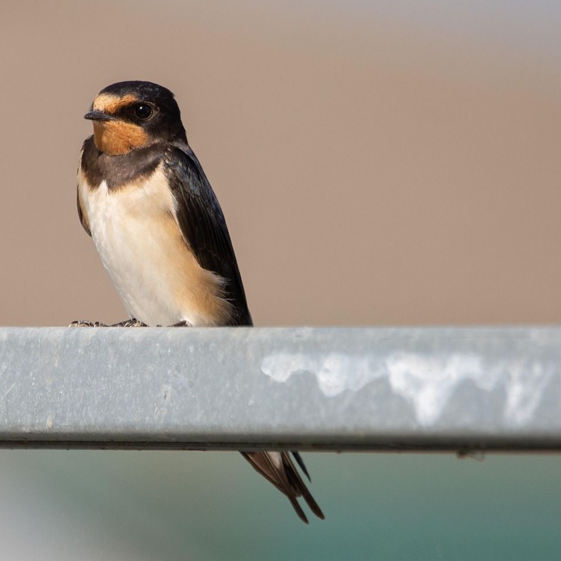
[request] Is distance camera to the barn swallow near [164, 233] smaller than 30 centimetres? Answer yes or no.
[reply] No
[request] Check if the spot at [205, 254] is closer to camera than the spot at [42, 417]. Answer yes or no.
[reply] No
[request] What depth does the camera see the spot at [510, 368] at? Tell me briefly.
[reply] The spot at [510, 368] sits about 28.1 centimetres away.
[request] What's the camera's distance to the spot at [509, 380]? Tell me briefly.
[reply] The camera is 28.0 centimetres from the spot at [509, 380].
